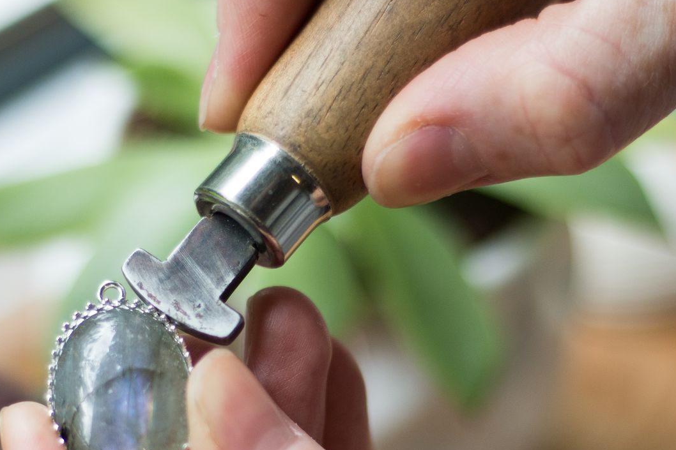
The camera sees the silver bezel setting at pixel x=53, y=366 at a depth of 0.221 meters.
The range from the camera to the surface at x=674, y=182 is 0.374 meters.
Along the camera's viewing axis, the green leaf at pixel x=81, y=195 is 0.292 meters out.
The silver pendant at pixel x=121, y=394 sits 0.214 meters from the camera.
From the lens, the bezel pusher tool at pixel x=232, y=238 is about 0.212 meters away.
